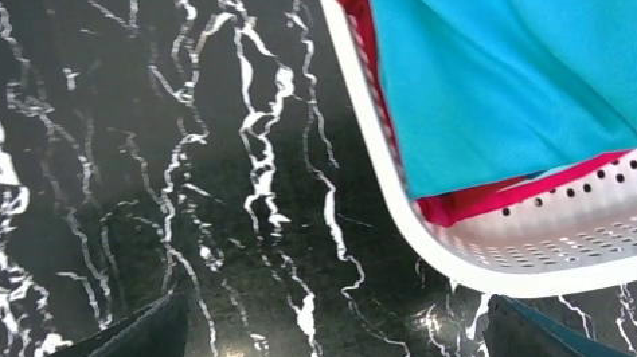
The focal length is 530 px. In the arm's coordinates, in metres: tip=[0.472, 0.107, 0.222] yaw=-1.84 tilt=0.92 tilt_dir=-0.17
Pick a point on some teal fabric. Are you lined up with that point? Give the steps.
Teal fabric: at (551, 40)
Where the gripper would land, going straight down: (378, 283)
Offset right in the picture ≈ 0.086 m
Offset up in the picture ≈ 0.111 m
Picture right, in the arm's axes = (cos(yaw), sin(yaw)) = (cos(-1.84), sin(-1.84)) = (-0.266, -0.964)
Picture up, in the arm's axes = (-sin(yaw), cos(yaw)) = (0.964, -0.266)
Move = offset right × picture right + offset up × picture up = 0.086 × (-0.266, -0.964) + 0.111 × (0.964, -0.266) = (0.084, -0.112) m
Goal = tip + move = (0.472, 0.107) + (0.084, -0.112) = (0.556, -0.005) m
Distance to move = √(0.084² + (-0.112)²) = 0.140 m
Lined up (within 0.02 m)? 0.140 ≥ 0.02, so no
